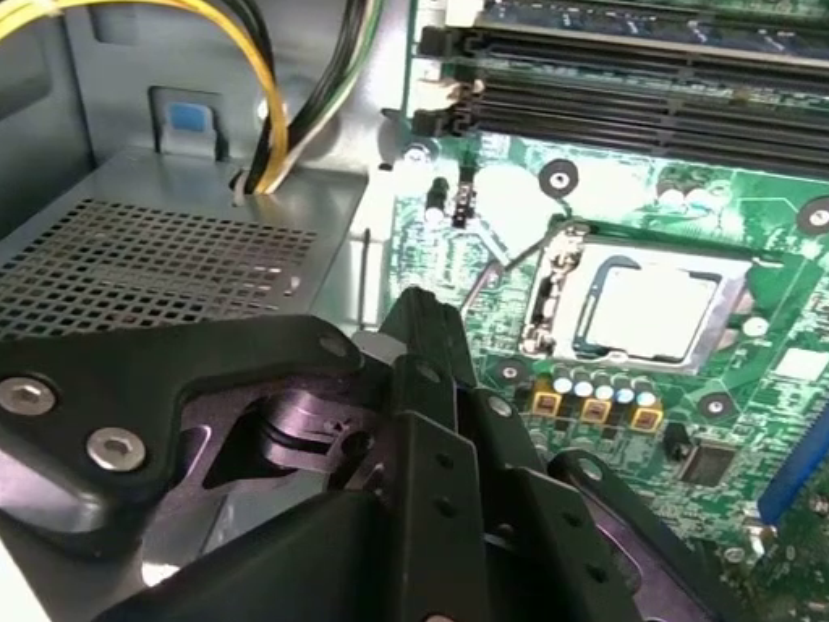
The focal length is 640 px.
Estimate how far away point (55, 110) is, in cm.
19.9
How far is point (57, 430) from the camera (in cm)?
7.0
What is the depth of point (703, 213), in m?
0.185
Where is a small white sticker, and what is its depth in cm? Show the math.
Location: (802, 363)
Opposite edges: (780, 361), (825, 367)
Size in pixels = √((825 - 780)² + (367 - 361)²) = 45 px
Physical size ≈ 1.4 cm
Distance = focal length × physical size / size in pixels = 640 × 1.4 / 45 = 19.9 cm
